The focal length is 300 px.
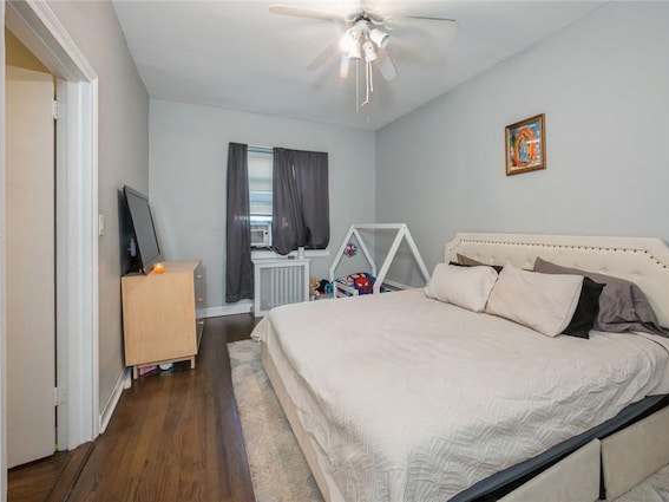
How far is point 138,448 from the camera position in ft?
5.23

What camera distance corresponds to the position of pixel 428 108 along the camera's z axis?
3.47 m

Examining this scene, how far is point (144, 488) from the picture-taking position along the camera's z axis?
1347 mm

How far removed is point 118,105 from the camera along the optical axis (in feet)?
7.11

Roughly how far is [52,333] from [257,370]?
129cm

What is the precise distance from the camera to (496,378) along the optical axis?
117 cm

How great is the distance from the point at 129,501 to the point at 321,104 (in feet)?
12.1

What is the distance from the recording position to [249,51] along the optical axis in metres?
2.53

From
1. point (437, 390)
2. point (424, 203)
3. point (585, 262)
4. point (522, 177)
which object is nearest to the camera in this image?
point (437, 390)

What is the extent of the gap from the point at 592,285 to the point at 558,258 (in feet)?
1.49

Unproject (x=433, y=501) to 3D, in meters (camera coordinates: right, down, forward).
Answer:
(0.29, 0.74, 0.88)

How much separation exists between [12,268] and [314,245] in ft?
10.1

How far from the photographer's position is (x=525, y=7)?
1.95 metres

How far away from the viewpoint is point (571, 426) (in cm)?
115

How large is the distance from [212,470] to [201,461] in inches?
4.0

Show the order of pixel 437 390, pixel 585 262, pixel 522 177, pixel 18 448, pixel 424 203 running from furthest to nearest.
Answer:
pixel 424 203 → pixel 522 177 → pixel 585 262 → pixel 18 448 → pixel 437 390

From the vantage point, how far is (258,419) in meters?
1.79

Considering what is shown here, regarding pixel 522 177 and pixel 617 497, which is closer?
pixel 617 497

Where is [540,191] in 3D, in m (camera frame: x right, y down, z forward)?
(1.66, -0.47, 2.35)

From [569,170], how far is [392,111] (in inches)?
88.5

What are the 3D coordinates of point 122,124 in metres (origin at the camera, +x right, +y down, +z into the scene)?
(-1.53, -0.92, 2.25)

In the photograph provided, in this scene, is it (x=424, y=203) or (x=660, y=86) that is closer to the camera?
(x=660, y=86)

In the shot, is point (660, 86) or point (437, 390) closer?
point (437, 390)
